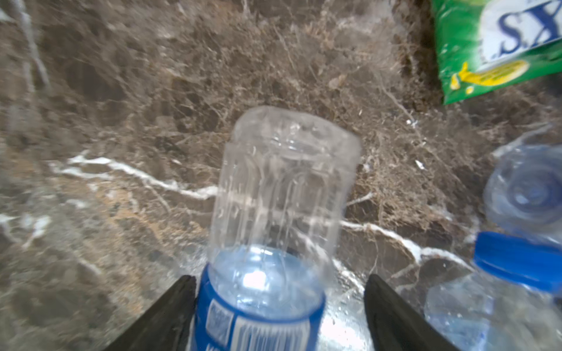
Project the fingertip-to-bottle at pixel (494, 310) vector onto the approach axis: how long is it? 0.9 inches
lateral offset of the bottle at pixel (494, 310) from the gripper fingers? 6.1 inches to the right
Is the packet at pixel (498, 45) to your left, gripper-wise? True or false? False
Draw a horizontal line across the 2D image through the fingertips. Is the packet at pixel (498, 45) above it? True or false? True
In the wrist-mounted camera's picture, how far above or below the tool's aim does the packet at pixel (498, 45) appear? 3.9 inches up
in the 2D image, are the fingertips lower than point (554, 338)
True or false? False
